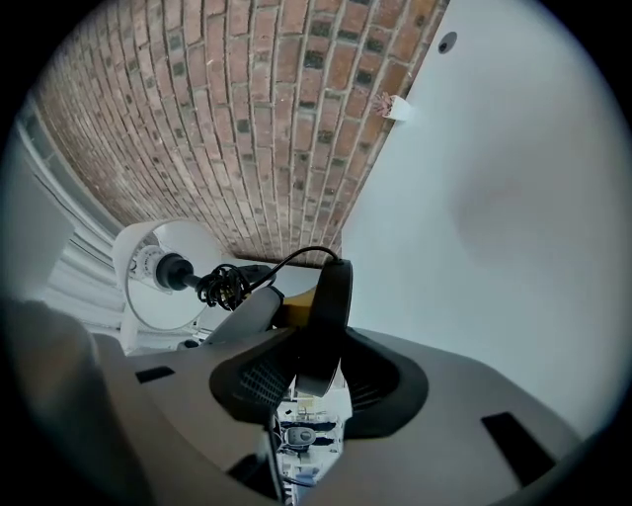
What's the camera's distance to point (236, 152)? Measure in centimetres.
About 38.9 cm
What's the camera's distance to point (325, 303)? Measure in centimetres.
About 9.8 cm
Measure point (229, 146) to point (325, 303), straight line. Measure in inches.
About 21.1 in
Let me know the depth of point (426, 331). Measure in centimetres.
About 18.7 cm
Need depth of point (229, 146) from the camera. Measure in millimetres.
About 368 mm
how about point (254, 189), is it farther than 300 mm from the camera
Yes
